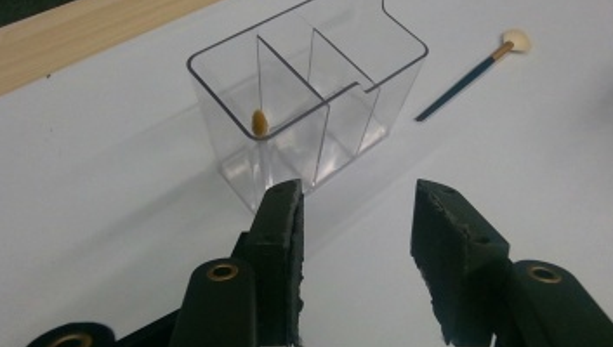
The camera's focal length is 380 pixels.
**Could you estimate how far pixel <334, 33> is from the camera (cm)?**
24.5 cm from the camera.

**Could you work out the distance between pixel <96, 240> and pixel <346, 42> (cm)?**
Around 20.7 cm.

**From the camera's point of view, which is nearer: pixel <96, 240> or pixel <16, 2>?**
Pixel <96, 240> is closer to the camera.

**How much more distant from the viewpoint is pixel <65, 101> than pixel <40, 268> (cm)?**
About 5.7 cm.

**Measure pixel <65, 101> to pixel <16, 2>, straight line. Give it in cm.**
Approximately 131.4 cm.

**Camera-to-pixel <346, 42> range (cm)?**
I'd estimate 25.6 cm.

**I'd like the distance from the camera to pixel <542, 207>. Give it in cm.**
I'd say 27.8 cm.

